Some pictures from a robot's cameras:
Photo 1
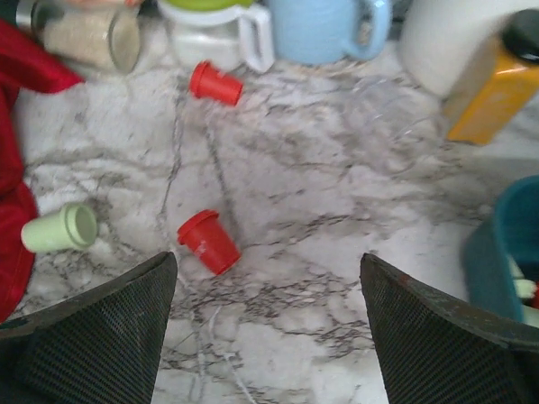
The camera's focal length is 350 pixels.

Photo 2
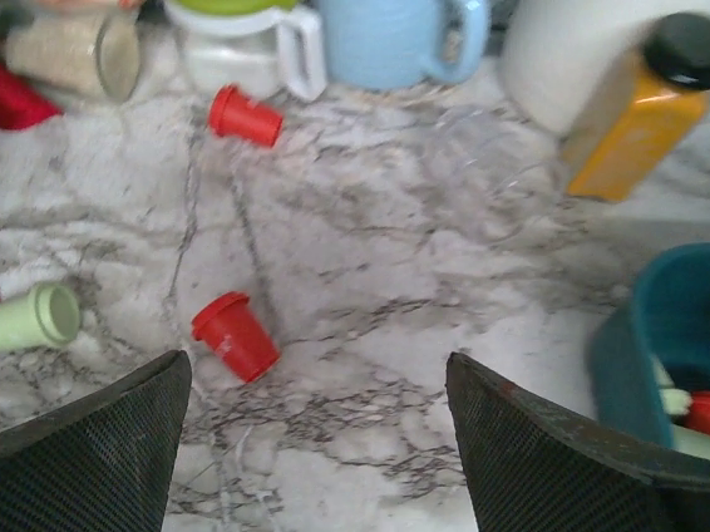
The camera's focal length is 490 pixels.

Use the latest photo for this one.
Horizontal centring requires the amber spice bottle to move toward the left.
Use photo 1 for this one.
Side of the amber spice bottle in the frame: right.
